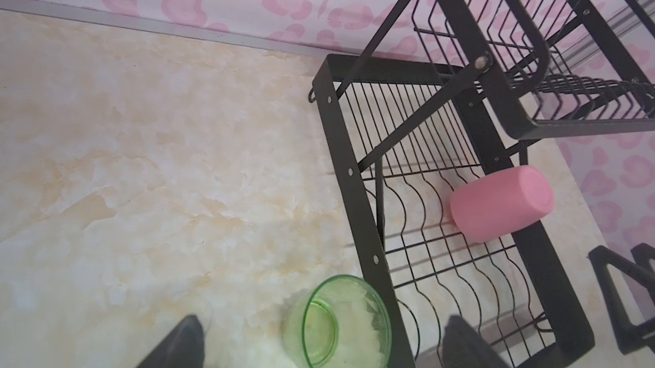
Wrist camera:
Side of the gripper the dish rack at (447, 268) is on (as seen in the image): right
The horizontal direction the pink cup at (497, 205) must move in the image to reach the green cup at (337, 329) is left.
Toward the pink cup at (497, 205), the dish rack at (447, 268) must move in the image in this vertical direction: up.
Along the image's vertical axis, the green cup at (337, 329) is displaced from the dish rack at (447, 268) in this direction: down.
